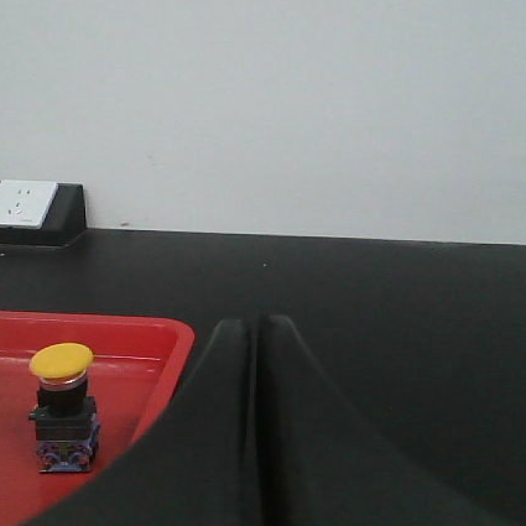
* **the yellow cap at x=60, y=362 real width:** 38 mm.
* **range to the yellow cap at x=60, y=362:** 389 mm.
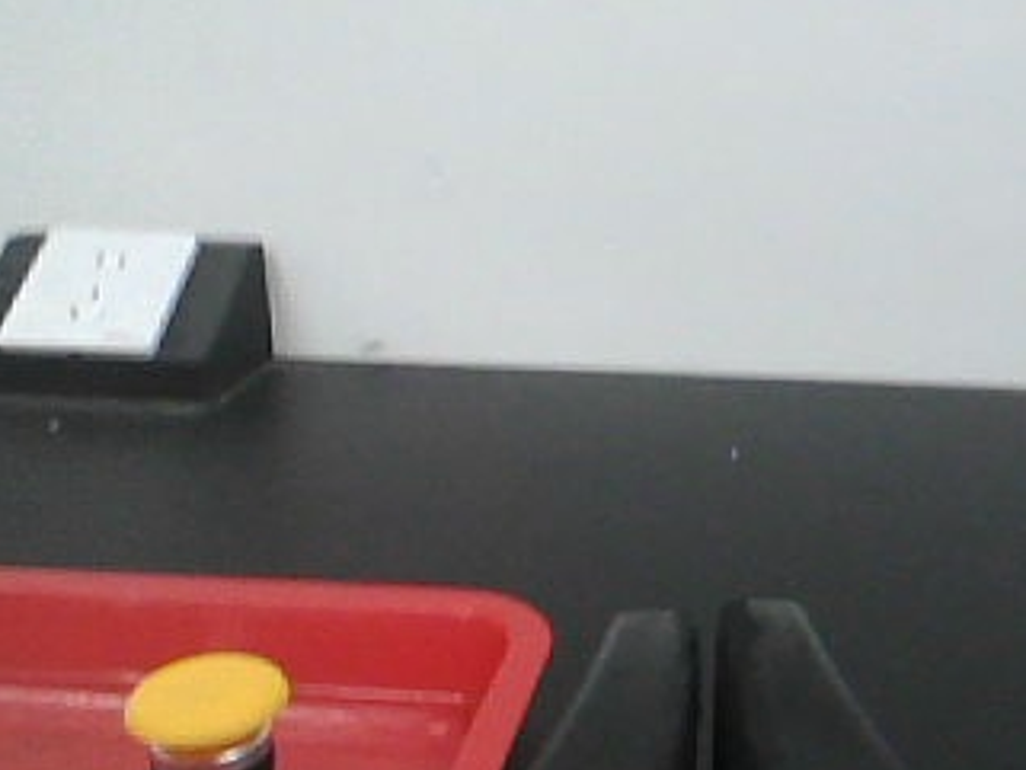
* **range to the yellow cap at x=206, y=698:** 390 mm.
